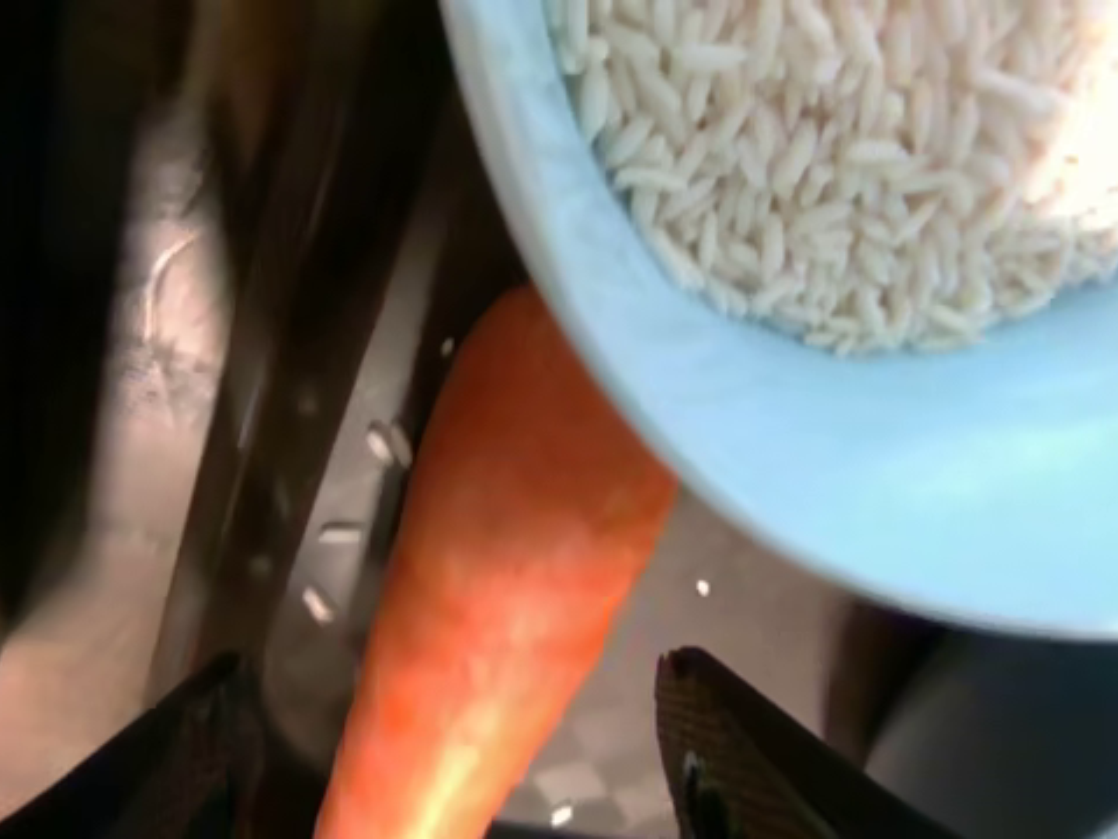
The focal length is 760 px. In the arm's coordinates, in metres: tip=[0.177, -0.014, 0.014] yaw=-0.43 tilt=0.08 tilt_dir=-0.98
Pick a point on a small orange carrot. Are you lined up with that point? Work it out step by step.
Small orange carrot: at (501, 581)
Spot straight below the gripper: (452, 688)
Gap right in the image ≈ 0.005 m
Gap up in the image ≈ 0.020 m
Image right, in the arm's axes = (cos(yaw), sin(yaw)) = (cos(-0.43), sin(-0.43)) = (0.909, -0.417)
Image up, in the arm's axes = (-sin(yaw), cos(yaw)) = (0.417, 0.909)
Move = gap right · image right + gap up · image up = 0.005 · (0.909, -0.417) + 0.020 · (0.417, 0.909) = (0.013, 0.016) m
Goal = tip + move = (0.177, -0.014) + (0.013, 0.016) = (0.190, 0.002) m
Length of the move = √(0.013² + 0.016²) = 0.021 m
Lined up (within 0.02 m)? 0.021 ≥ 0.02, so no
